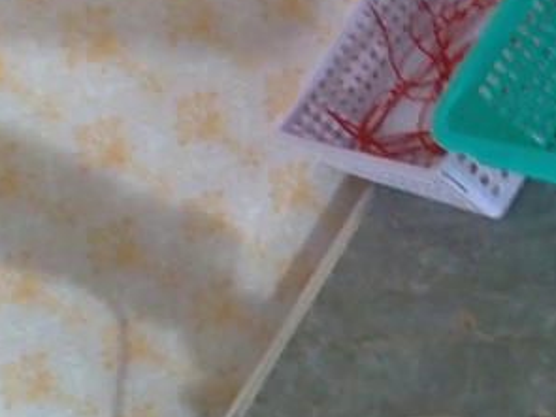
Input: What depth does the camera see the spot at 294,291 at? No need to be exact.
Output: approx. 78 centimetres
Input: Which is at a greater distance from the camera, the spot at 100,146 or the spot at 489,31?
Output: the spot at 100,146
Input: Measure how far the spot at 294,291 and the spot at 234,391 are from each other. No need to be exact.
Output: approx. 12 centimetres
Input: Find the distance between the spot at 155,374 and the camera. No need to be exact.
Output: approx. 72 centimetres
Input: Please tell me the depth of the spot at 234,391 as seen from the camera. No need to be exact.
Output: approx. 77 centimetres
